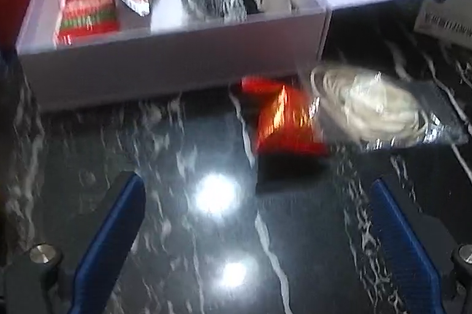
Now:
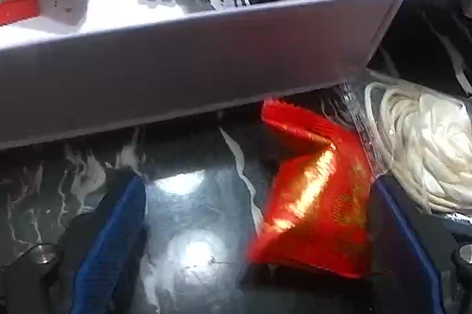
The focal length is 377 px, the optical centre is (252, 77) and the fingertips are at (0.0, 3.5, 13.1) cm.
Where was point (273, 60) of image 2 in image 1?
[256, 53]
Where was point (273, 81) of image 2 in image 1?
[257, 67]
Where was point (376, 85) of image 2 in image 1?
[322, 68]
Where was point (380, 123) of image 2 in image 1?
[322, 87]
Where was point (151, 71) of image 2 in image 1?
[188, 55]
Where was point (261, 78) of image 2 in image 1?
[251, 64]
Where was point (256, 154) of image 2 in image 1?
[247, 107]
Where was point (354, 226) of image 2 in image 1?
[305, 127]
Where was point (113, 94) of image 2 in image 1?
[167, 68]
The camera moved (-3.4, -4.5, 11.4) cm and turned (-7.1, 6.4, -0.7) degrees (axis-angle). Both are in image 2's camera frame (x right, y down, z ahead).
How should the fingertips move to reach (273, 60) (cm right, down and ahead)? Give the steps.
Same point in image 1: (256, 53)
Lens distortion: small
Without the rotation = (256, 53) rotated by (7.1, -6.4, 0.7) degrees = (214, 5)
Shift in x = 214 - 273 = -59 px
Pixels from centre = 214 - 252 = -38 px
Depth = (focal length × move right - pixels from centre × move ahead) / shift = (377 × (-3.4) - (-38) × 11.4) / (-59) = (-1281.8 - (-433.2)) / (-59) = -848.6 / (-59) = 14.4 cm
Right of the camera = (x - centre x) × depth / focal length = (273 - 252) × 14.4 / 377 = 0.8 cm
Down from the camera = (y - centre y) × depth / focal length = (60 - 77) × 14.4 / 377 = -0.6 cm
Offset = (right, down, depth) - fingertips = (0.8, -0.6, 14.4) - (0.0, 3.5, 13.1) = (0.8, -4.1, 1.3) cm
Would the fingertips close on that exact spot? no
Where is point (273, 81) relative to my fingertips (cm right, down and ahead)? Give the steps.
Same point in image 1: (257, 67)
Lens distortion: small
Without the rotation = (257, 67) rotated by (7.1, -6.4, 0.7) degrees = (215, 19)
Shift in y = 19 - 81 = -62 px
Pixels from centre = 19 - 77 = -58 px
Depth = (focal length × move down - pixels from centre × move ahead) / shift = (377 × (-4.5) - (-58) × 11.4) / (-62) = (-1696.5 - (-661.2)) / (-62) = -1035.3 / (-62) = 16.7 cm
Right of the camera = (x - centre x) × depth / focal length = (273 - 252) × 16.7 / 377 = 0.9 cm
Down from the camera = (y - centre y) × depth / focal length = (81 - 77) × 16.7 / 377 = 0.2 cm
Offset = (right, down, depth) - fingertips = (0.9, 0.2, 16.7) - (0.0, 3.5, 13.1) = (0.9, -3.3, 3.6) cm
Would the fingertips close on that exact spot? no
